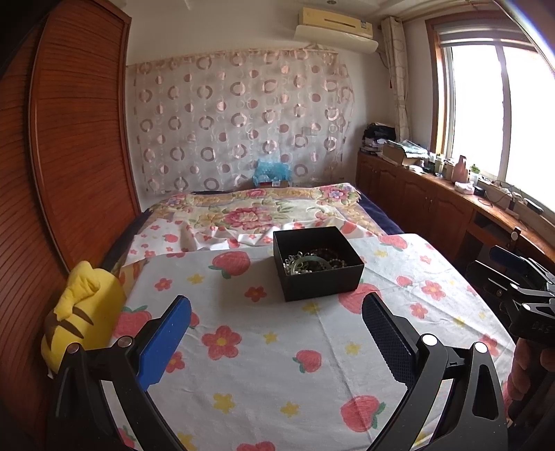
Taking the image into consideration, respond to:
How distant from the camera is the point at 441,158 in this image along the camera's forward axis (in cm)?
135.3

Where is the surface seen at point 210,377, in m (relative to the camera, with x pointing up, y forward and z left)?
(-0.173, 0.210, 0.082)

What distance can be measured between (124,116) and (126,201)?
51.9 cm

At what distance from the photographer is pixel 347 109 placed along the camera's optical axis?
1865 mm

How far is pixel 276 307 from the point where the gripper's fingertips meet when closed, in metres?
0.198

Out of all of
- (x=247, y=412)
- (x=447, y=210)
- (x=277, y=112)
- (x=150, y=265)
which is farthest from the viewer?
(x=277, y=112)

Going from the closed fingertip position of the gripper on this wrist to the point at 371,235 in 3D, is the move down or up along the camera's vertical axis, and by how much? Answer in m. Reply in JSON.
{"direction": "up", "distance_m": 0.038}

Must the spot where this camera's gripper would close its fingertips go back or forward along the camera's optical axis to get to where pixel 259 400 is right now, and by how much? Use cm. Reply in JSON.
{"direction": "forward", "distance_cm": 5.8}

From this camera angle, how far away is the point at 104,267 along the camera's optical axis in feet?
2.232

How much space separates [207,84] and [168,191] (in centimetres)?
116.7

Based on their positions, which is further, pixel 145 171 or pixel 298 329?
pixel 145 171

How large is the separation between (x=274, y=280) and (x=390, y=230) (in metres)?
0.945

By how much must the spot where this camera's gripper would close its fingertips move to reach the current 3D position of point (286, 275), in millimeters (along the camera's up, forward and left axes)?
(-21, 164, -13)

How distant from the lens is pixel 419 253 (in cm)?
41.9

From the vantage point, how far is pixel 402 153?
1.457 metres

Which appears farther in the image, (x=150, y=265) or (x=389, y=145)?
(x=389, y=145)

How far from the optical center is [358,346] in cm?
24.7

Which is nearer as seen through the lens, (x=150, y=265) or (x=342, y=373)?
(x=342, y=373)

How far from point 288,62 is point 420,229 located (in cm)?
192.4

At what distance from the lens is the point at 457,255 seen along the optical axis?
1.043 meters

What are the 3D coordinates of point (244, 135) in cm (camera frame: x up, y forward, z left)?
(97.9, 190.0, 32.3)

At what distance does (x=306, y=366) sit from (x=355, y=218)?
1.072m

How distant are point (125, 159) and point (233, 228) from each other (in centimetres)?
79.5

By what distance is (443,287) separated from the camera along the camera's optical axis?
320 mm

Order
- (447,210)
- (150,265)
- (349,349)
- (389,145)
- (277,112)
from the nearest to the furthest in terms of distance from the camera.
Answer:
(349,349) < (150,265) < (447,210) < (389,145) < (277,112)

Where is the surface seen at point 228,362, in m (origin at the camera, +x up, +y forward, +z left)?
(-0.160, 0.231, 0.062)

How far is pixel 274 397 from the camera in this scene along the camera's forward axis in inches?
7.59
